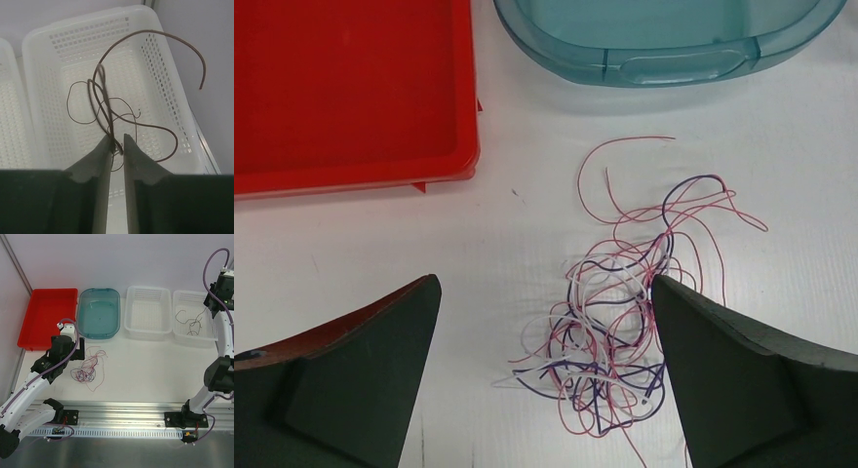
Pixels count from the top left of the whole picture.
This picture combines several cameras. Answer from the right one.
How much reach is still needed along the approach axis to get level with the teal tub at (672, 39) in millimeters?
272
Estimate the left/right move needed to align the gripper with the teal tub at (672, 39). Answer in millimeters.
right by 127
